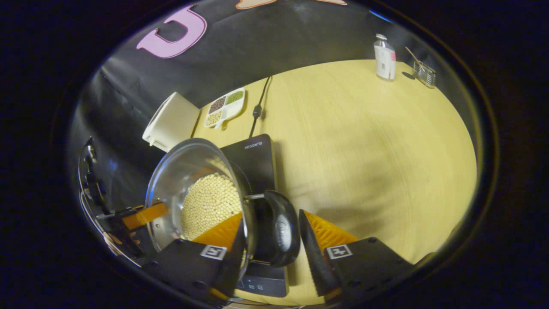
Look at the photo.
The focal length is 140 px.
Depth of the spot at (x=378, y=230) from the viewer? Give it in cm. Don't use digits.
fourteen centimetres
Depth estimate for the spot at (x=268, y=103), please. Give it in cm. Don't use digits.
thirty-five centimetres
Work out how far the spot at (x=325, y=168) is from the camera's viewpoint. Give it in cm. Don't use digits.
twenty-three centimetres
How far apart are the spot at (x=268, y=103) and the spot at (x=325, y=168) in real space, point to point? Give it in cm. Don't use digits.
twenty-five centimetres
